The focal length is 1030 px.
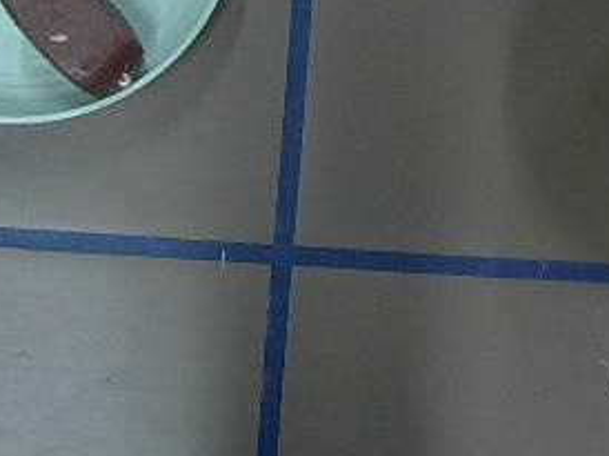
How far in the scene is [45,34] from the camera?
0.43 m

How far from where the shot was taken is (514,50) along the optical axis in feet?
1.65

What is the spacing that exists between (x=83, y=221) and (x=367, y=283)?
140 mm

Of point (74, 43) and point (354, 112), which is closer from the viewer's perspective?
point (74, 43)

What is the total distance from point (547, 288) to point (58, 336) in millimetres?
239

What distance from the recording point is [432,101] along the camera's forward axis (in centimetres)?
50.1

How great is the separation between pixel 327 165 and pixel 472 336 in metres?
0.11

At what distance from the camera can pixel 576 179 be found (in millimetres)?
512

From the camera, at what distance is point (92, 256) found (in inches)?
19.23

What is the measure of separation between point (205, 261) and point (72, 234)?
0.06 m

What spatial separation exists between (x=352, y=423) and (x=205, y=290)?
0.10m

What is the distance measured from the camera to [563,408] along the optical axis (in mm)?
521

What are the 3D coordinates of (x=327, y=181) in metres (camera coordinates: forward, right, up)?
(0.498, 0.011, 0.023)

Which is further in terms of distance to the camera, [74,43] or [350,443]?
[350,443]

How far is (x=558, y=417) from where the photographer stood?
521mm

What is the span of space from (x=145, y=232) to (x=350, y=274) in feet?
0.33

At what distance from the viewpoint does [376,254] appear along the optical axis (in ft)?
1.65

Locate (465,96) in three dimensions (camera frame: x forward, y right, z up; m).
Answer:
(0.502, 0.079, 0.064)

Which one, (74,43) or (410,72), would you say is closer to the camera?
(74,43)

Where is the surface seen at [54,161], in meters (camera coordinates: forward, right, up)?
(0.483, -0.118, 0.032)

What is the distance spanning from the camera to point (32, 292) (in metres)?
0.49
